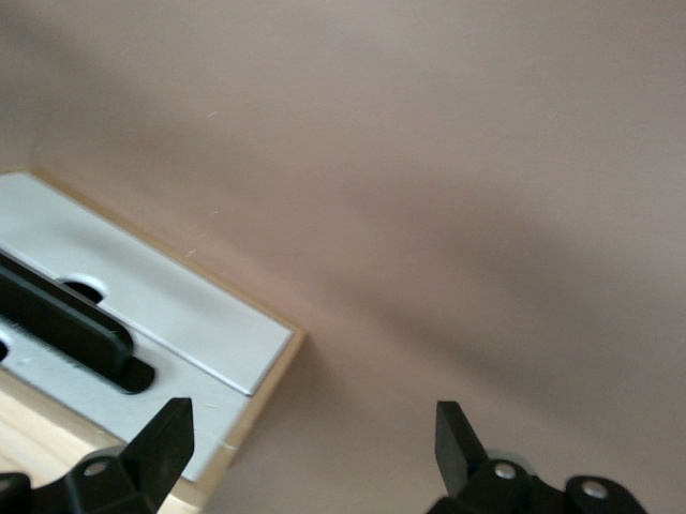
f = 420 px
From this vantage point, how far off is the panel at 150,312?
0.33 meters
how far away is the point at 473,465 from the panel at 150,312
0.29 meters
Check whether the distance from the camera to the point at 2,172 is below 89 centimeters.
yes
